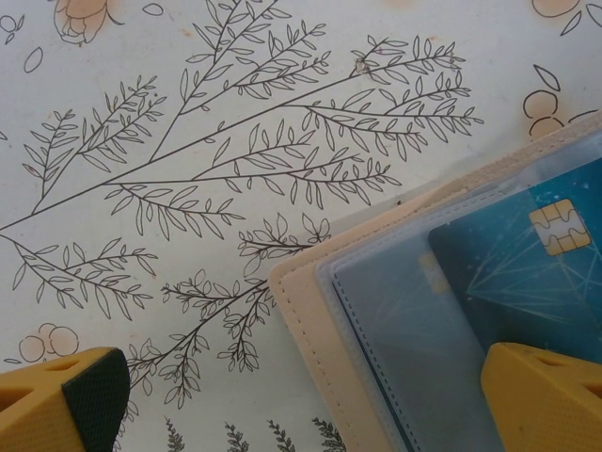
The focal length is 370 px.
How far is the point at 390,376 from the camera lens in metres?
0.100

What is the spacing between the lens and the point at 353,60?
0.103 m

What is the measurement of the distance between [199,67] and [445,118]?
2.80 inches

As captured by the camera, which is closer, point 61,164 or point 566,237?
point 566,237

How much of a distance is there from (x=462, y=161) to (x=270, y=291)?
64mm

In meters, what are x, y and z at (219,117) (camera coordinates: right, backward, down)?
(-0.022, -0.107, -0.031)

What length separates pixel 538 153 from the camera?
99 millimetres

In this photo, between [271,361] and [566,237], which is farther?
[271,361]

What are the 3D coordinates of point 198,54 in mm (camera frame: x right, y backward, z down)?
(-29, -107, -50)

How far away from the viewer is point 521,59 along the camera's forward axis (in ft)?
0.327

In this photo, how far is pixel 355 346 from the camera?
10.2 cm

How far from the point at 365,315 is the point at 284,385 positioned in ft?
0.102

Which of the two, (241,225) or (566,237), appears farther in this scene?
(241,225)

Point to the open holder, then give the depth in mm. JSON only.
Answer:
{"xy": [306, 320], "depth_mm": 105}

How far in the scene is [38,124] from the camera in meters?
0.111

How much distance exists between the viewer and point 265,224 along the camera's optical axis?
0.347 ft

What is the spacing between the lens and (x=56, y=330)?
0.365 feet

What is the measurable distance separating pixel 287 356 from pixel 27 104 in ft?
0.357
